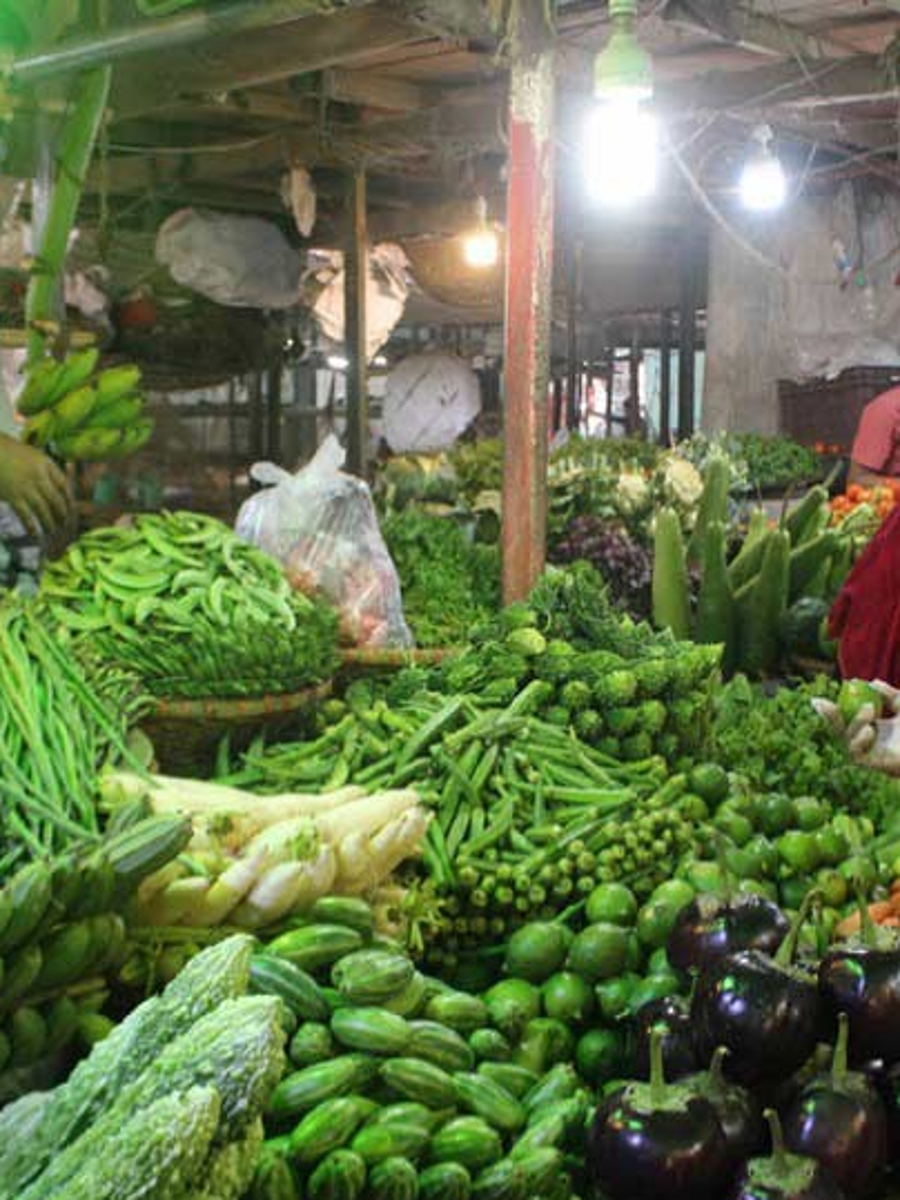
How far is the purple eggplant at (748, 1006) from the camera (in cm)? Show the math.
Edges: (754, 940), (754, 1089)
Real size ≈ 21.3 cm
Size in pixels = 1089 − 940 = 149 px
Focal length ≈ 1490 px
Depth = focal length × real size ÷ size in pixels = 1490 × 21.3 ÷ 149 = 213.0 cm
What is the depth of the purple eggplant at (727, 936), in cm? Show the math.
Edges: (665, 950), (786, 916)
Real size ≈ 21.3 cm
Size in pixels = √((786 − 665)² + (950 − 916)²) = 126 px
Depth = focal length × real size ÷ size in pixels = 1490 × 21.3 ÷ 126 = 251.9 cm
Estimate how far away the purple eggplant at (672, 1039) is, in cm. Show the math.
Edges: (668, 996), (668, 1080)
Real size ≈ 13.4 cm
Size in pixels = 1080 − 996 = 84 px
Depth = focal length × real size ÷ size in pixels = 1490 × 13.4 ÷ 84 = 237.7 cm
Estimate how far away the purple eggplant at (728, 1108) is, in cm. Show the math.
Edges: (697, 1069), (756, 1148)
Real size ≈ 13.4 cm
Size in pixels = √((756 − 697)² + (1148 − 1069)²) = 99 px
Depth = focal length × real size ÷ size in pixels = 1490 × 13.4 ÷ 99 = 201.7 cm
